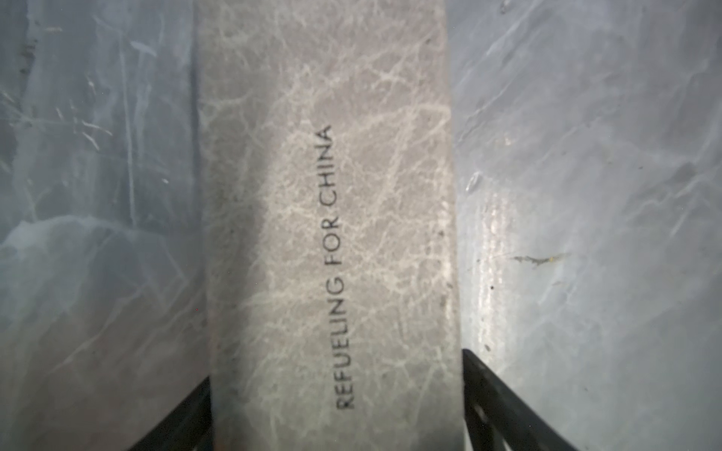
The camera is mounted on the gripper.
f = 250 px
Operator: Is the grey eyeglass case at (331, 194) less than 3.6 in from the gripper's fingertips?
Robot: yes
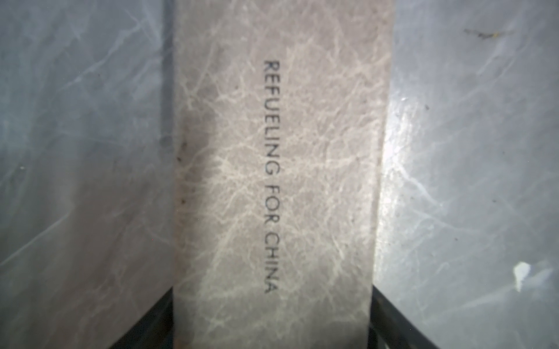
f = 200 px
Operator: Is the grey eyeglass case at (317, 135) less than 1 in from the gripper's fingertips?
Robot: no
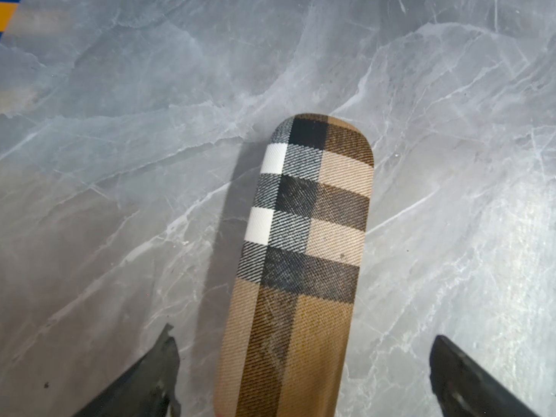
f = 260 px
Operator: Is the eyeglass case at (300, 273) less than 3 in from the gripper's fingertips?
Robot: yes
